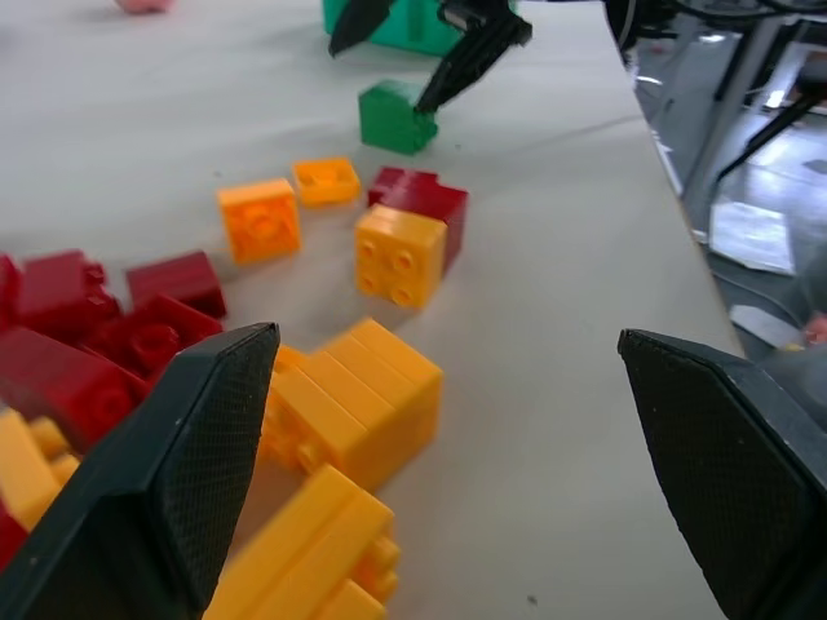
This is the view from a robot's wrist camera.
Operator: Which is nearer the right edge of the frame, the green block at (392, 125) or the small plastic brick at (260, 213)?
[A] the green block
[B] the small plastic brick
Robot: A
Operator: To slide the small plastic brick at (260, 213) horizontally in the image until it touches the green block at (392, 125), which way does the small plastic brick at (260, 213) move, left or right?
[A] left
[B] right
Robot: B
